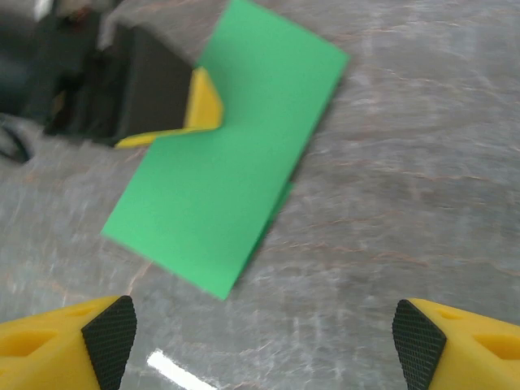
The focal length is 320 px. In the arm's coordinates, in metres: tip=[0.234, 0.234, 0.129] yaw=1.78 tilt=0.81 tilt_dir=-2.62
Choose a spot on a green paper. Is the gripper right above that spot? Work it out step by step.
Green paper: pixel (197, 203)
Spot straight below the gripper: (320, 302)
Gap right in the picture ≈ -0.074 m
Gap up in the picture ≈ 0.062 m
Picture right, in the arm's axes = (cos(yaw), sin(yaw)) = (cos(1.78), sin(1.78)) = (-0.208, 0.978)
Picture up, in the arm's axes = (-sin(yaw), cos(yaw)) = (-0.978, -0.208)
Move = gap right × picture right + gap up × picture up = -0.074 × (-0.208, 0.978) + 0.062 × (-0.978, -0.208) = (-0.045, -0.085) m
New position = tip + move = (0.234, 0.234) + (-0.045, -0.085) = (0.189, 0.149) m
Distance to move = √((-0.045)² + (-0.085)²) = 0.096 m
Lined up (within 0.02 m)? 0.096 ≥ 0.02, so no
